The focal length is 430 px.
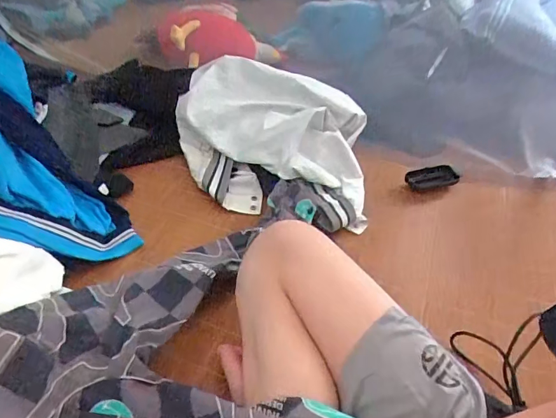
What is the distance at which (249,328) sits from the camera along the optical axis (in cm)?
49.2

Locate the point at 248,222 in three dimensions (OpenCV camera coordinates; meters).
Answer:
(-0.054, 0.024, 0.786)

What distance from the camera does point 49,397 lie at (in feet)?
1.54

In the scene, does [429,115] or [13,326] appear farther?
[429,115]

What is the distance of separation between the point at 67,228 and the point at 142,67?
1.784 ft

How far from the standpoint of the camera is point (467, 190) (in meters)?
0.89

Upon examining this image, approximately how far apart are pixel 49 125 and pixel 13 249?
0.30 meters

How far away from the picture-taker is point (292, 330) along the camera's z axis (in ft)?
1.60

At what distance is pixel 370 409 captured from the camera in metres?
0.43

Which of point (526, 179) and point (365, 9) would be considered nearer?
point (526, 179)

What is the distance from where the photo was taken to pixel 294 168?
32.66 inches

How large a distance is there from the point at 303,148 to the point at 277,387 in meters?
0.50

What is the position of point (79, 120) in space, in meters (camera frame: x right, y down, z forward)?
(-0.398, -0.177, 0.864)

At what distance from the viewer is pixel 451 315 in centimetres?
66.6

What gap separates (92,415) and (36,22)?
133.9 cm

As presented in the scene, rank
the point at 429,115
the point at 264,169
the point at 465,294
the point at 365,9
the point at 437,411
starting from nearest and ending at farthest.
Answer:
1. the point at 437,411
2. the point at 465,294
3. the point at 264,169
4. the point at 429,115
5. the point at 365,9

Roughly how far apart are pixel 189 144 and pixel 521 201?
0.68 metres

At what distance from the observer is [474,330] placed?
0.64 metres

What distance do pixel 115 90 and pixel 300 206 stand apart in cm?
60.0

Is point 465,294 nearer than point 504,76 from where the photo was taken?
Yes

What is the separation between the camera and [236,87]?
0.94 m

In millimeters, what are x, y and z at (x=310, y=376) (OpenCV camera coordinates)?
(36, 183, 471)

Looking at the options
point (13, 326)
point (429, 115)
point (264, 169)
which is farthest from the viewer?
point (429, 115)
